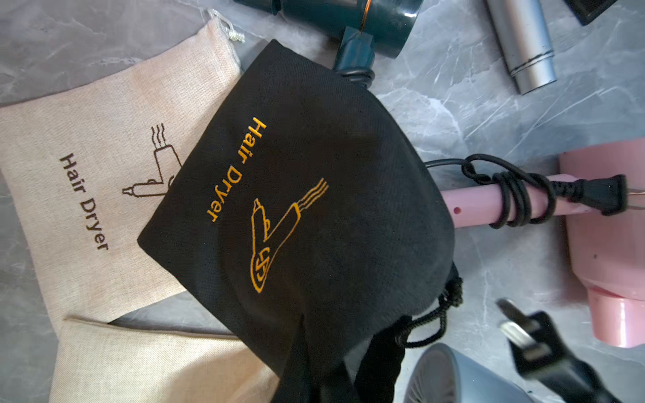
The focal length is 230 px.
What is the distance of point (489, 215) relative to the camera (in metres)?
0.191

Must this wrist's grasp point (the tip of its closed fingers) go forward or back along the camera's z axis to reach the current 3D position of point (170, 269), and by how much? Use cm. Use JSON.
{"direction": "forward", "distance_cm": 9.9}

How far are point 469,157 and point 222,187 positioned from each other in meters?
0.221

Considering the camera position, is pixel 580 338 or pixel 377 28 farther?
pixel 580 338

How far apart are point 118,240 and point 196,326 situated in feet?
0.351

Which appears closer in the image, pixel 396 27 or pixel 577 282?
pixel 396 27

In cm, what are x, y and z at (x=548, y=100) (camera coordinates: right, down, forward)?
(24.0, -9.4, 23.3)

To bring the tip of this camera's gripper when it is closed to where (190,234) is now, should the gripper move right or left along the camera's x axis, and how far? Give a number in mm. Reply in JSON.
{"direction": "left", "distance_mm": 106}

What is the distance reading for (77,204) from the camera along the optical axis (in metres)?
0.213

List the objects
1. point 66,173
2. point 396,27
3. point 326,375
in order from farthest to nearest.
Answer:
1. point 66,173
2. point 396,27
3. point 326,375

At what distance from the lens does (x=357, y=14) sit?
7.11 inches

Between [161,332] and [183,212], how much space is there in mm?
109

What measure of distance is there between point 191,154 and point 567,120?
37.2 centimetres

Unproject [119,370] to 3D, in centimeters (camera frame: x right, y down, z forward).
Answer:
(-17.3, 14.3, 19.9)

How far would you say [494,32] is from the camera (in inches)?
9.20

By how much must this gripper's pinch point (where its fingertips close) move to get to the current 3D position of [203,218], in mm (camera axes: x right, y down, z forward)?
(-95, -34, 95)

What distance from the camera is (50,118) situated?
0.701 feet

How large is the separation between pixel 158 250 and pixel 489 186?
0.293 metres

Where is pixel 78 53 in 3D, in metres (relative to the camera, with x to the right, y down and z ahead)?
(-0.234, -0.134, 0.223)

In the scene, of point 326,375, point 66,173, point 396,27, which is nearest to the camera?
point 326,375

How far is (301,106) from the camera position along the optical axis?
171mm

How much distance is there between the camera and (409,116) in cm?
22.9

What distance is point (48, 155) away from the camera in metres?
0.212

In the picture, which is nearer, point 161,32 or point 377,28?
point 377,28

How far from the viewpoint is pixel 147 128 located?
0.217 metres

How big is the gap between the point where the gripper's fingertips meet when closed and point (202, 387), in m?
0.189
